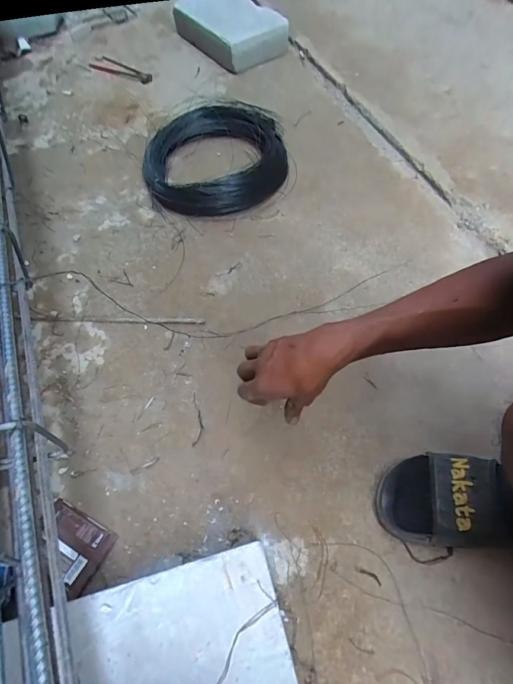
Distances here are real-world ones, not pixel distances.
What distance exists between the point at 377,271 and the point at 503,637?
1.751ft

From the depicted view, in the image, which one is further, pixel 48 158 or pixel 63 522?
pixel 48 158

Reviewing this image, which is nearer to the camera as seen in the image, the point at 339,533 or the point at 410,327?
the point at 410,327

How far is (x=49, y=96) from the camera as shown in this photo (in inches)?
38.68

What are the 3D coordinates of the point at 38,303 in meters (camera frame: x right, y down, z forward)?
(-0.394, -0.070, 0.690)

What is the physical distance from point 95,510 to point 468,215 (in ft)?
2.692

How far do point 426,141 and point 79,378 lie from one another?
0.859 meters

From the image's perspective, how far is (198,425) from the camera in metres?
0.561

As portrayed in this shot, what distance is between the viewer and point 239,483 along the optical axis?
524 mm

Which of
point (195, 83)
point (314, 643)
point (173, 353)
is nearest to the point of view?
point (314, 643)

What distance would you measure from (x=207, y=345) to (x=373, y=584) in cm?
39.6

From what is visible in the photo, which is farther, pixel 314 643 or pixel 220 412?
pixel 220 412

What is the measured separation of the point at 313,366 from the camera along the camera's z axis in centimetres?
38.8

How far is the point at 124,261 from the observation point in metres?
0.722

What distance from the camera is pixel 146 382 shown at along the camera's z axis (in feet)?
1.973

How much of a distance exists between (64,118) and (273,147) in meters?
0.546

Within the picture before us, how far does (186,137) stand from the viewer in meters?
0.871

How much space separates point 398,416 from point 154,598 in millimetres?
390

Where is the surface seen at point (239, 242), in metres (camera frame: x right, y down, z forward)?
(-0.034, -0.192, 0.737)

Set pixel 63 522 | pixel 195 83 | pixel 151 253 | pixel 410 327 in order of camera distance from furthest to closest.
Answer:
pixel 195 83 > pixel 151 253 > pixel 63 522 > pixel 410 327

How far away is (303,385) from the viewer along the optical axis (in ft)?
1.300

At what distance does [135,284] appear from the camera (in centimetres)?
69.5

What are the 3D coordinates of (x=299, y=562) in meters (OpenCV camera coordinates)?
(0.054, 0.276, 0.477)
